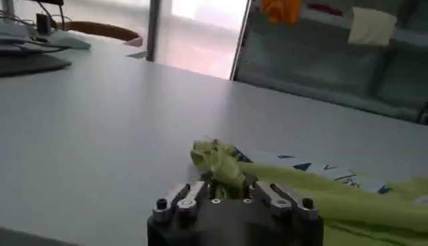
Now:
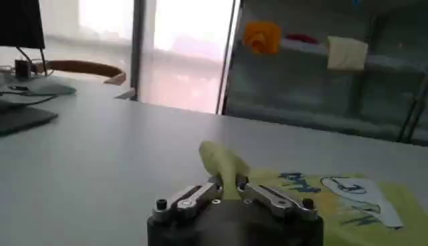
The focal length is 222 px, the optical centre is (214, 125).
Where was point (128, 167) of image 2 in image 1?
[127, 108]
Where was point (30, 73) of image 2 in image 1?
[50, 28]
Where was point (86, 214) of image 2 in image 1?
[85, 136]
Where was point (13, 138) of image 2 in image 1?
[30, 77]
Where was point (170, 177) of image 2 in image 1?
[164, 120]
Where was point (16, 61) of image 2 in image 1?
[37, 14]
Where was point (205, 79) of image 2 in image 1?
[220, 47]
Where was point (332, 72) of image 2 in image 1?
[354, 47]
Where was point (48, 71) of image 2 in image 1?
[68, 29]
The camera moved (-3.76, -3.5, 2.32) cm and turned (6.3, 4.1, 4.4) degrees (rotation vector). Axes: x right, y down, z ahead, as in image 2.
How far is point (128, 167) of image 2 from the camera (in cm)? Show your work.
Same point in image 1: (127, 108)
Lens distortion: small
Corrected for the turn = (127, 108) rotated by (-6.3, -4.1, -4.4) degrees = (108, 140)
Parallax in y = 140 − 167 = -27 px
Pixels from centre = 140 − 125 = 15 px
Depth = (focal length × move down − pixels from centre × move ahead) ÷ parallax = (222 × (-3.5) − 15 × 2.32) ÷ (-27) = (-777 − 34.8) ÷ (-27) = -811.8 ÷ (-27) = 30.1 cm
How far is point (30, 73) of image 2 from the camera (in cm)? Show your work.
Same point in image 1: (50, 28)
Lens distortion: small
Corrected for the turn = (50, 28) rotated by (-6.3, -4.1, -4.4) degrees = (25, 65)
Parallax in y = 65 − 73 = -8 px, too small to triangulate
Depth ≈ 69.8 cm
